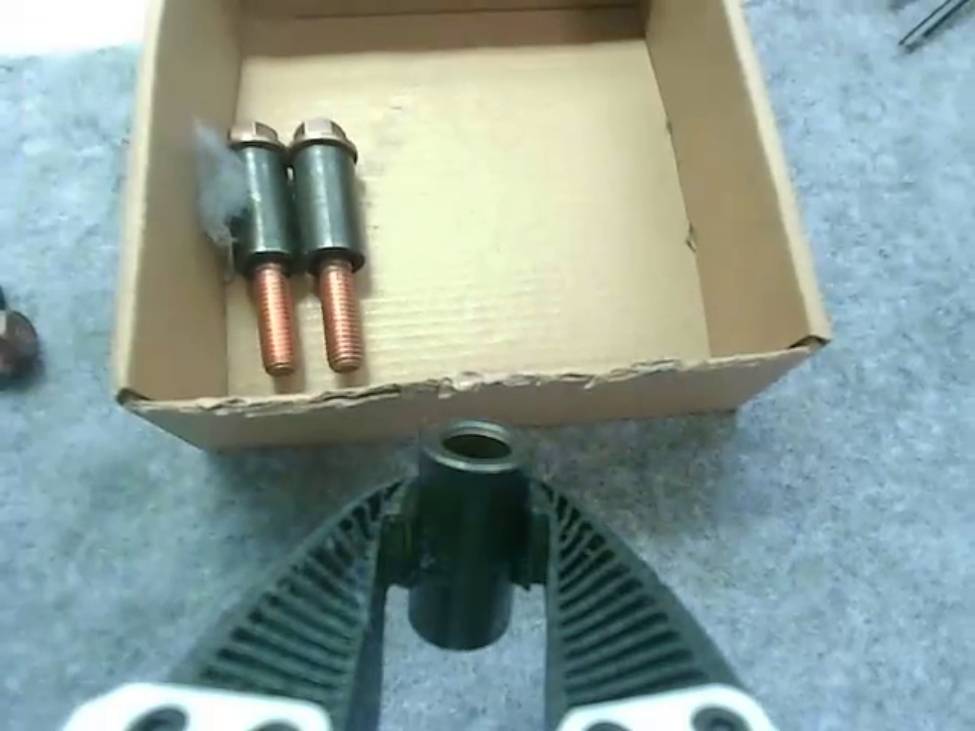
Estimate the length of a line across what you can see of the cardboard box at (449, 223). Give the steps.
True size ≈ 14.9 cm
Opposite edges: (125, 223), (799, 223)
Size in pixels = 799 - 125 = 674 px
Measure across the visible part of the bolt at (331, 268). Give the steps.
True size ≈ 7.4 cm
Opposite edges: (321, 118), (339, 372)
Size in pixels = √((339 - 321)² + (372 - 118)²) = 255 px
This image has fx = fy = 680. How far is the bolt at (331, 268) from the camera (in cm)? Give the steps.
Distance from the camera = focal length · true size / size in pixels = 680 · 7.4 / 255 = 19.7 cm
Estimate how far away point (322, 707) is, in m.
0.08
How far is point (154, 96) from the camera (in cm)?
16.0
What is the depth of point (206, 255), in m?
0.18
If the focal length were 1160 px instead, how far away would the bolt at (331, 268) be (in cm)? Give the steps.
Distance from the camera = focal length · true size / size in pixels = 1160 · 7.4 / 255 = 33.7 cm
